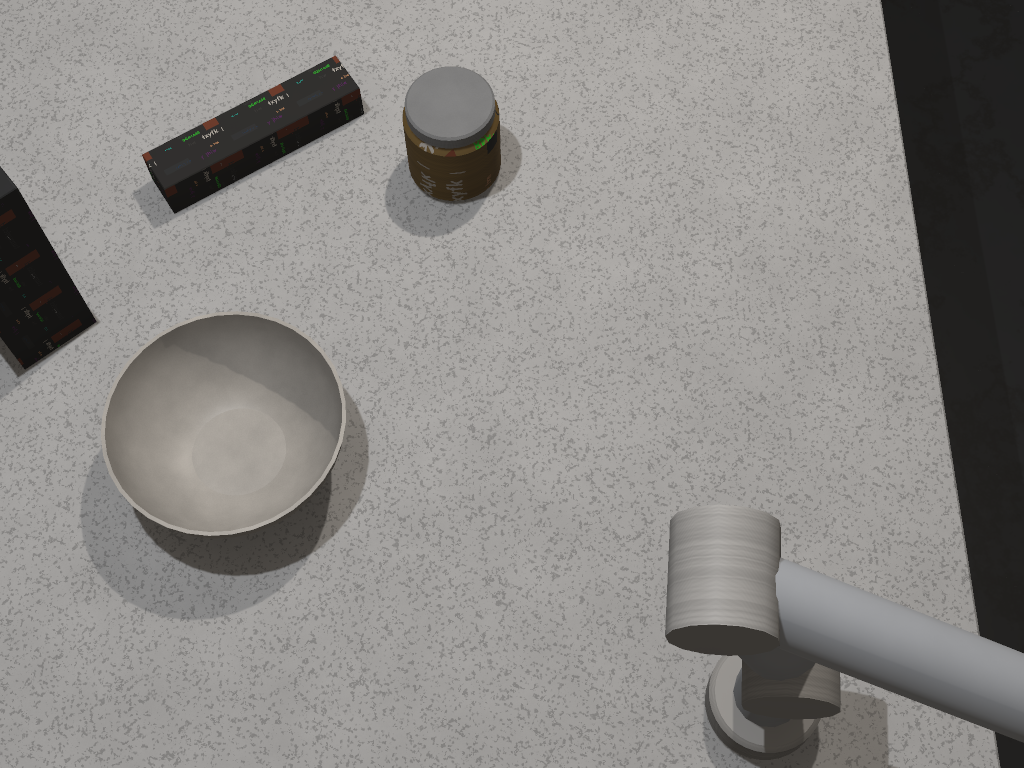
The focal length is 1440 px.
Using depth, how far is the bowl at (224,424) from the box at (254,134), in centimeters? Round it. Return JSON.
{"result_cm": 26}
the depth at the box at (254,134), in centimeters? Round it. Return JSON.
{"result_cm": 125}
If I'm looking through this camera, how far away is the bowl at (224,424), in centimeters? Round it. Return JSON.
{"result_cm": 117}
